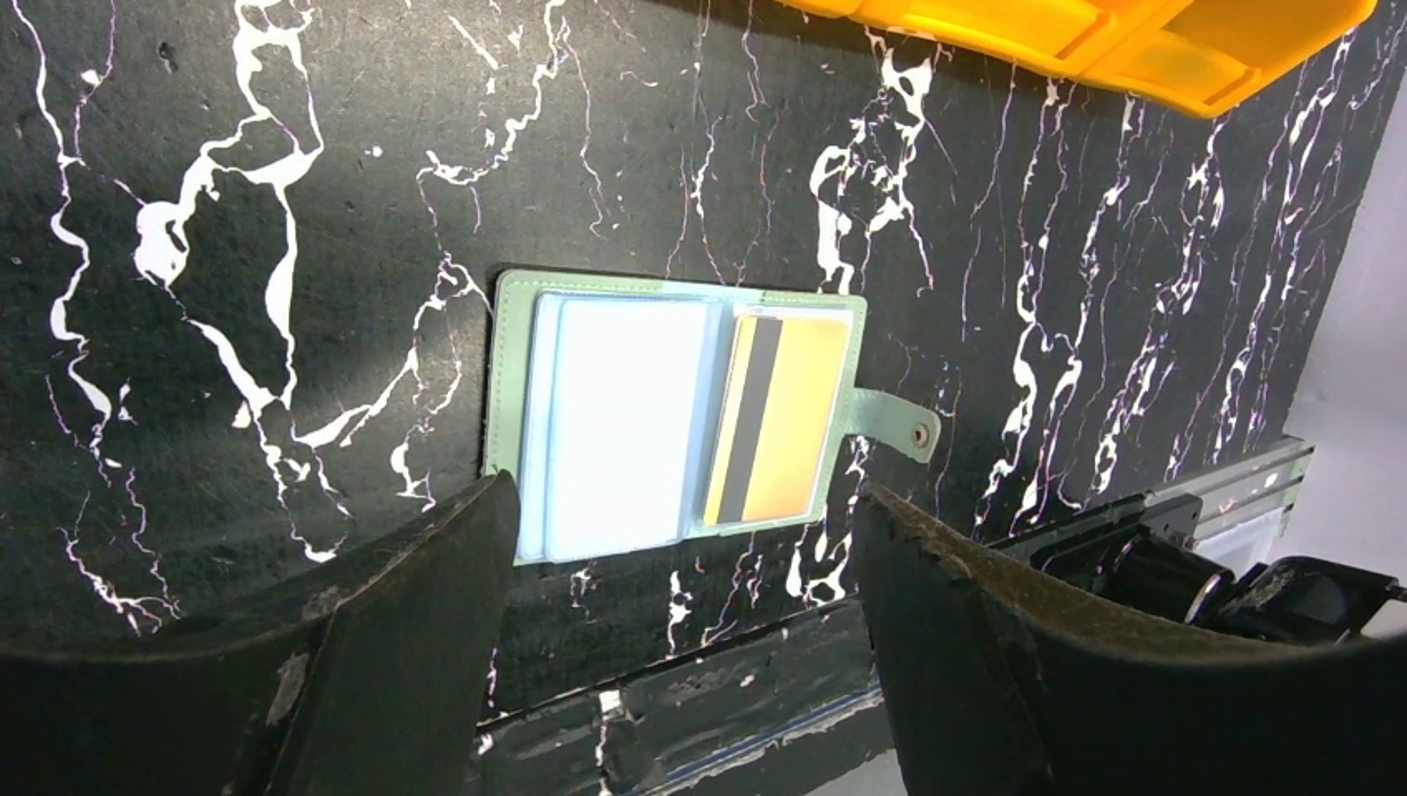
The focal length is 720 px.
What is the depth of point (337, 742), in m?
0.076
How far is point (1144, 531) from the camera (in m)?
0.494
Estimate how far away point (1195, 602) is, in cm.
44.2
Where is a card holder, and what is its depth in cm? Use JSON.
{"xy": [676, 402], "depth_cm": 26.4}
